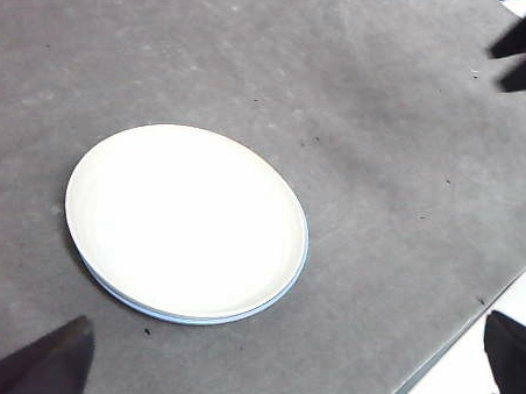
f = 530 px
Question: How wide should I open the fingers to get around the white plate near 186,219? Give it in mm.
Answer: Around 213 mm

